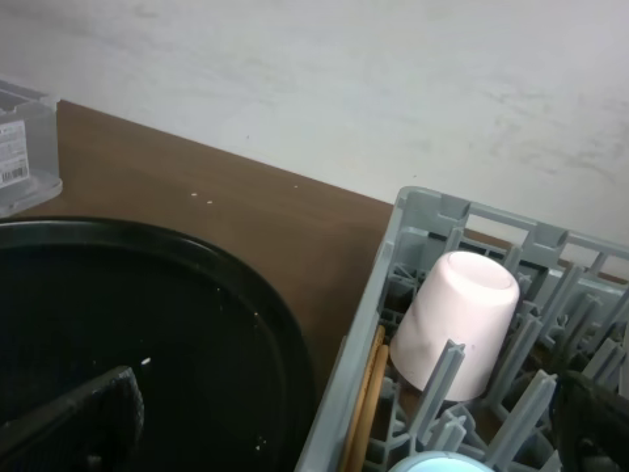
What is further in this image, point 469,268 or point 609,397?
point 469,268

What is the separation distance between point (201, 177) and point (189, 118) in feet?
0.511

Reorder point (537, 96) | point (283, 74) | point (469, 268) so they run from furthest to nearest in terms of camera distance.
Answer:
point (283, 74), point (537, 96), point (469, 268)

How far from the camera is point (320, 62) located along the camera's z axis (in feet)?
1.910

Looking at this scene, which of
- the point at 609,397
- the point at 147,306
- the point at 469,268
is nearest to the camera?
the point at 609,397

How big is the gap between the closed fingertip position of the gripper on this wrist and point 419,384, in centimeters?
21.4

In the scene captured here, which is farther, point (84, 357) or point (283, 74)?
point (283, 74)

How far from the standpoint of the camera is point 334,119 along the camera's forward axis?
60.9 centimetres

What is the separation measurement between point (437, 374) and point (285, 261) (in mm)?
239

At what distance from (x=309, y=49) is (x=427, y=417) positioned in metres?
0.493

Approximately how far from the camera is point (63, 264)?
380mm

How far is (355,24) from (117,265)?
409mm

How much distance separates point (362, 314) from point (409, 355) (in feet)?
0.262

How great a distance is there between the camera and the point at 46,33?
0.718 metres

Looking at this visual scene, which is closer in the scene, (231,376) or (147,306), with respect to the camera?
(231,376)

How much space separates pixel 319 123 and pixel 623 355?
0.472 m

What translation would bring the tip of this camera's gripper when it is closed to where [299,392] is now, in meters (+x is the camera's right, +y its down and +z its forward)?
(-0.015, 0.072, 0.196)

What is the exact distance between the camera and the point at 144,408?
0.274 m

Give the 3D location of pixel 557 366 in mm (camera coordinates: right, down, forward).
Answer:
(205, 110, 345)

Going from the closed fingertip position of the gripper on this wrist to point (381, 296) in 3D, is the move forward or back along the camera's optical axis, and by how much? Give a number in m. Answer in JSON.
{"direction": "forward", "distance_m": 0.171}

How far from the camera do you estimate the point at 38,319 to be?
323 millimetres

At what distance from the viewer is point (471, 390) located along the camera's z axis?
0.285 metres

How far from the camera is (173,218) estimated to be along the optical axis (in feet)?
1.600

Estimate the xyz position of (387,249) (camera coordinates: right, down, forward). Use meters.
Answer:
(0.052, 0.010, 0.298)

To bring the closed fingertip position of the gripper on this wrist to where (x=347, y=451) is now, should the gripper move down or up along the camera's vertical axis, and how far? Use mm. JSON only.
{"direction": "down", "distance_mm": 89}

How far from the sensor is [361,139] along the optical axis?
60.7cm

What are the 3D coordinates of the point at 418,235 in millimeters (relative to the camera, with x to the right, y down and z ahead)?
(109, -1, 436)
